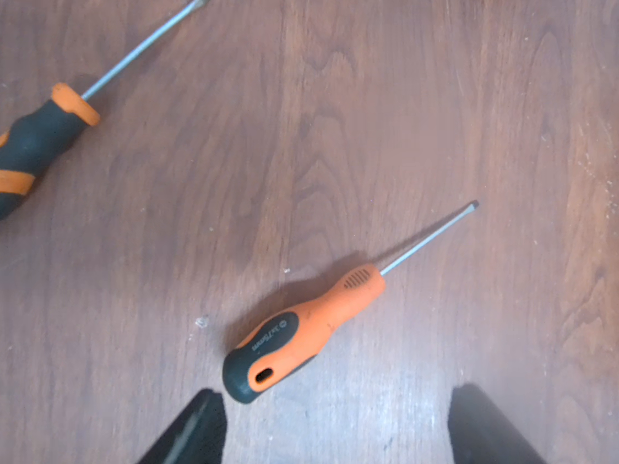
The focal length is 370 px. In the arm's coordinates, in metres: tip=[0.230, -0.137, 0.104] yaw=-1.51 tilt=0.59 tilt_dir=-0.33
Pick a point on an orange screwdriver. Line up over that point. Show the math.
Orange screwdriver: pixel (284, 342)
Going straight down, the gripper lands at: (300, 322)
Offset right in the picture: about -0.007 m
Offset up in the picture: about -0.008 m
Picture right, in the arm's axes = (cos(yaw), sin(yaw)) = (cos(-1.51), sin(-1.51)) = (0.061, -0.998)
Picture up, in the arm's axes = (-sin(yaw), cos(yaw)) = (0.998, 0.061)
Move = offset right * picture right + offset up * picture up = -0.007 * (0.061, -0.998) + (-0.008) * (0.998, 0.061) = (-0.008, 0.006) m
New position = tip + move = (0.230, -0.137) + (-0.008, 0.006) = (0.222, -0.131) m
Distance to move = sqrt((-0.008)^2 + 0.006^2) = 0.010 m
Lined up already (within 0.02 m)? 0.010 < 0.02, so yes
